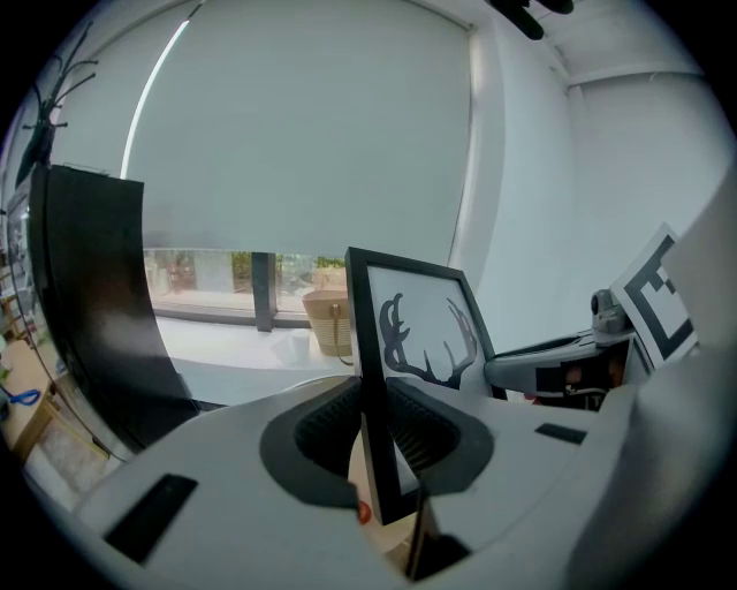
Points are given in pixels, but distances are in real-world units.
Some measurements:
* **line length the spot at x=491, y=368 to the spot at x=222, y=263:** 121 centimeters
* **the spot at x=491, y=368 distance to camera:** 14 centimeters
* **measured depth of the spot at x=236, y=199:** 50 centimeters
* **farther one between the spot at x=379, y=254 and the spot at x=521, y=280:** the spot at x=521, y=280
